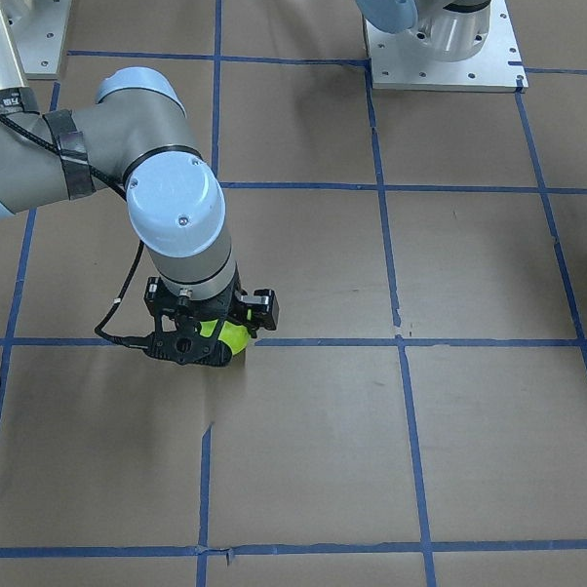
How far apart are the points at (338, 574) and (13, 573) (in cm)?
34.4
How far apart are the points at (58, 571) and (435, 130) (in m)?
0.780
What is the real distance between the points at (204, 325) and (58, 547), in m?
0.304
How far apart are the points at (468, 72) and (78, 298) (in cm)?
69.8
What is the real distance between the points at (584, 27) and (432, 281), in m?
0.589
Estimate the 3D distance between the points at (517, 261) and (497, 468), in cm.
28.6
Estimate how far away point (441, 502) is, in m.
0.771
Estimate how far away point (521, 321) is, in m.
0.895
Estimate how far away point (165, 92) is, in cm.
62.4
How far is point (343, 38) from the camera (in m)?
1.134
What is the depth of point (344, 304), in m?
0.889
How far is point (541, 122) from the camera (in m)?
1.057
